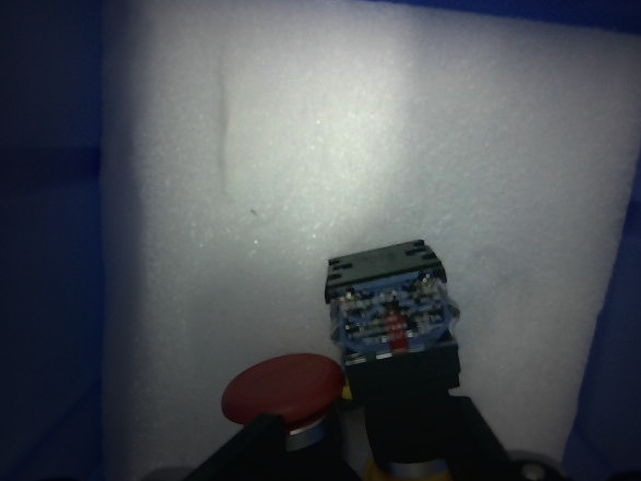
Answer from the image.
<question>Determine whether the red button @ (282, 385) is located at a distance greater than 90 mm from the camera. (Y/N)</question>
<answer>Y.</answer>
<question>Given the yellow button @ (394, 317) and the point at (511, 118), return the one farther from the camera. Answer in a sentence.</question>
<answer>The point at (511, 118) is further away.</answer>
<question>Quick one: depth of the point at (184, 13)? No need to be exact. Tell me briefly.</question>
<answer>Close to 173 mm.</answer>
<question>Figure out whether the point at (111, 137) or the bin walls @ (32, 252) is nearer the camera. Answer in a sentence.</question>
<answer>The bin walls @ (32, 252) sit closer.</answer>
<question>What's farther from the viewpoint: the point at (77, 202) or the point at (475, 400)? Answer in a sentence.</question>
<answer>That would be the point at (475, 400).</answer>
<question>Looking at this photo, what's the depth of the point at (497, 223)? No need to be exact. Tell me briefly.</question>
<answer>Estimated at 187 mm.</answer>
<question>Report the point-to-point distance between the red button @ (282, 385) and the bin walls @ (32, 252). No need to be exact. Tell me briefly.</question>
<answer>~87 mm</answer>
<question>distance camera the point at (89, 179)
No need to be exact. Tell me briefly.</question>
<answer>Depth: 177 mm.</answer>
